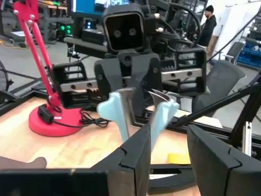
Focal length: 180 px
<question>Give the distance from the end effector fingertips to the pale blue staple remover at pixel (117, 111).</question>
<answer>0.046 metres</answer>
